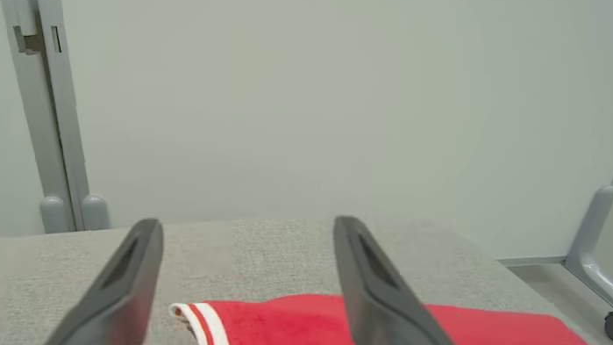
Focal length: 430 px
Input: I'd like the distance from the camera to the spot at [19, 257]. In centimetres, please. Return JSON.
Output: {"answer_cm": 31.6}
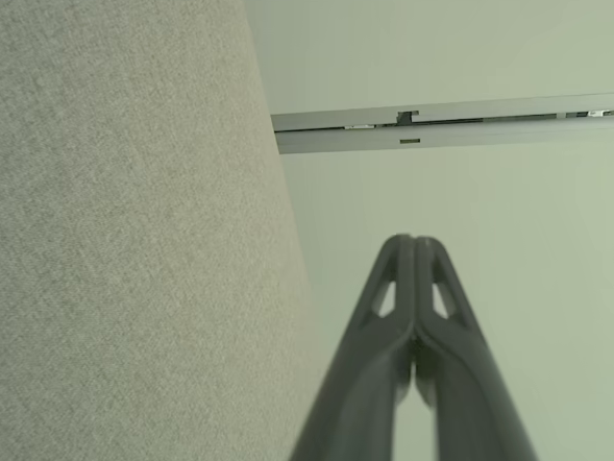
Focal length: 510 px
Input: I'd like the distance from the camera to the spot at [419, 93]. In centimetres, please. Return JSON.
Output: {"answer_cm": 71.9}
